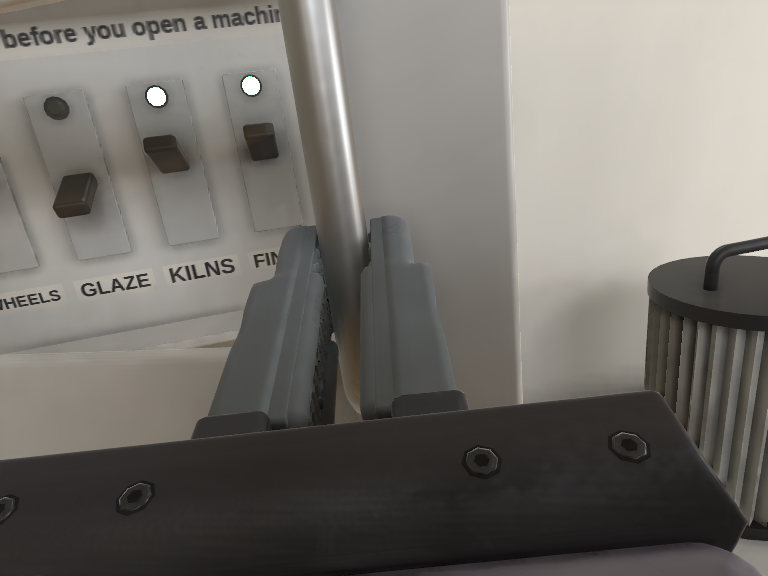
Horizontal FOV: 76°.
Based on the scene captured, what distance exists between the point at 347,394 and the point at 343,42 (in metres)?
0.11

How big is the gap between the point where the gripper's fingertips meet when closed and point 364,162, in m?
0.04

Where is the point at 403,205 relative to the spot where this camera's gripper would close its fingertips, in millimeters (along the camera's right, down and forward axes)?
(17, -21, 20)

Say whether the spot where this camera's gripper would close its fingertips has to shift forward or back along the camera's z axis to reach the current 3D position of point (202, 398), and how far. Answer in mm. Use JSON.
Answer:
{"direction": "forward", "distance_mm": 66}

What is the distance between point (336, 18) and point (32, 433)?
24.8 cm

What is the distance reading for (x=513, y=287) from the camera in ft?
0.58

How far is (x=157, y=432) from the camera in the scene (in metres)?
0.23

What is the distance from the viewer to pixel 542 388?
23.82 inches

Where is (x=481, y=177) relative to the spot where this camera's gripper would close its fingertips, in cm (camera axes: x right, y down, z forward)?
(4.3, -2.9, 1.2)

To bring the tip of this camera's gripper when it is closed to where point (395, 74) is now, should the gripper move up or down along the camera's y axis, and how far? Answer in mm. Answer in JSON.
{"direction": "up", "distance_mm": 60}

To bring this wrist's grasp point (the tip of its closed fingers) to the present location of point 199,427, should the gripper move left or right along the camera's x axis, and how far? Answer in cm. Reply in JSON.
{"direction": "left", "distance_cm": 2.0}

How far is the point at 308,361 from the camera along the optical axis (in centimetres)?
9.7

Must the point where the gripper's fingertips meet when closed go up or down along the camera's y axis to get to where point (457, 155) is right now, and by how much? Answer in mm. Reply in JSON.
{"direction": "up", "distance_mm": 36}

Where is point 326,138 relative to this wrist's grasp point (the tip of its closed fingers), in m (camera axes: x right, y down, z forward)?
(-0.004, -0.029, -0.030)

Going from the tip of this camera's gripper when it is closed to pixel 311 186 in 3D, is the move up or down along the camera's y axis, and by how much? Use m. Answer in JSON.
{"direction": "up", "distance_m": 0.019}

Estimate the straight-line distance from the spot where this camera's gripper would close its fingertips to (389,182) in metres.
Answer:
0.04

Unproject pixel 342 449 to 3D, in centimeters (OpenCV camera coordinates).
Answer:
(-0.5, 2.1, 6.4)

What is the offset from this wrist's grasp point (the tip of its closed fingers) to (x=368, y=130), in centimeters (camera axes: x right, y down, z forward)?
(0.5, -4.5, 1.3)

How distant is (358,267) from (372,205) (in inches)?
1.82

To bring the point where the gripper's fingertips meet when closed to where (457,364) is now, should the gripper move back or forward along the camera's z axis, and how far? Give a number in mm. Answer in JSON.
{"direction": "forward", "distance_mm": 38}
